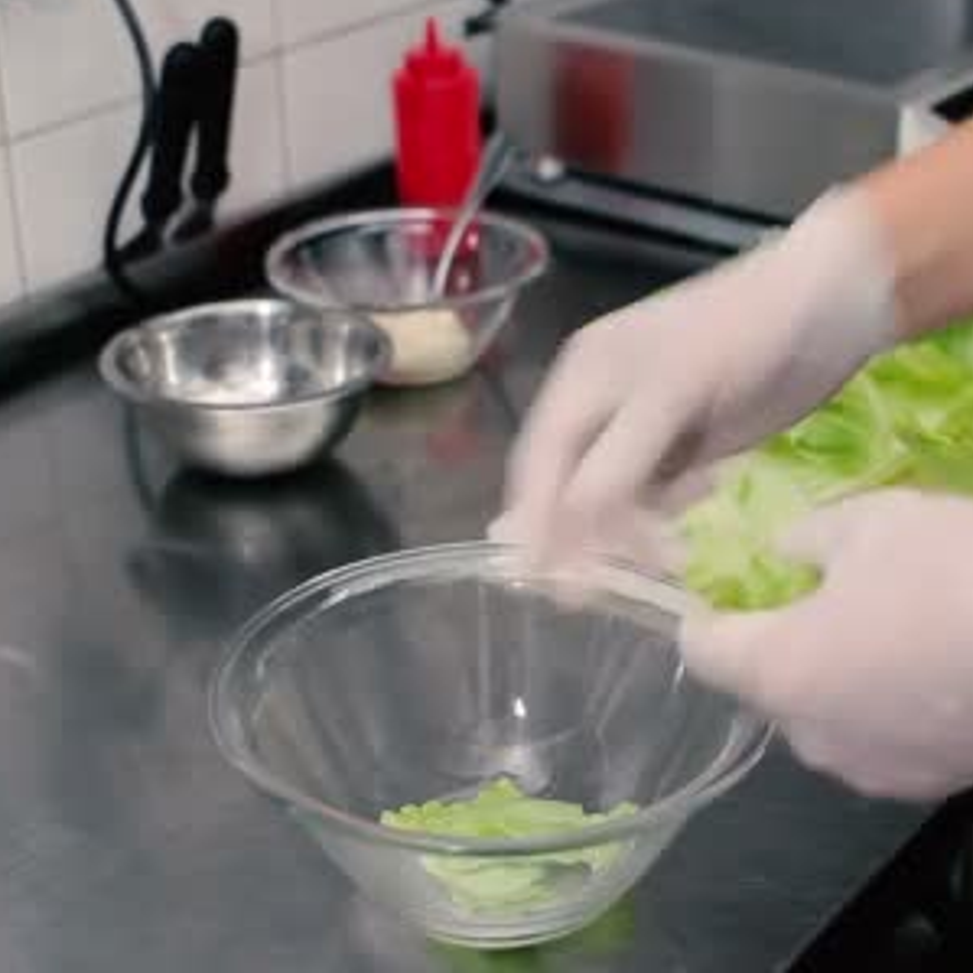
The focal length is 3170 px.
estimated depth of the red squeeze bottle: 1.97m.
the glass bowl at pixel x=483, y=720_width: 0.25m.
gripper opening for the red squeeze bottle: 0.05m.
depth of the glass bowl at pixel x=483, y=720: 1.51m.
